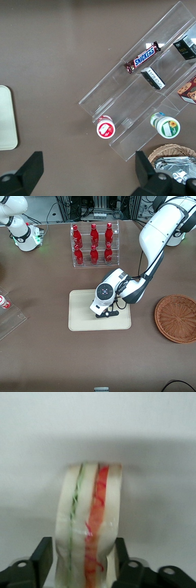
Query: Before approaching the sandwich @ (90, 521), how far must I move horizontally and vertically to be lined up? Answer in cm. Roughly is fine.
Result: right: 1 and up: 3
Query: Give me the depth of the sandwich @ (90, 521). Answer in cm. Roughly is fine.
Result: 14
